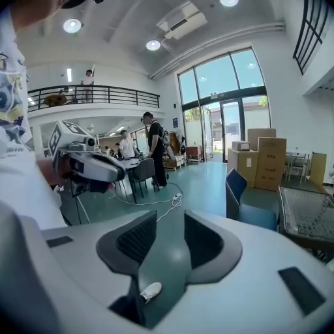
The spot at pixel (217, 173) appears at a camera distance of 10 ft.
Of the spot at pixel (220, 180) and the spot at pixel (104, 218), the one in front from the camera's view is the spot at pixel (104, 218).
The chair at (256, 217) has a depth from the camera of 2 ft.
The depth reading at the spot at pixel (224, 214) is 4 ft.
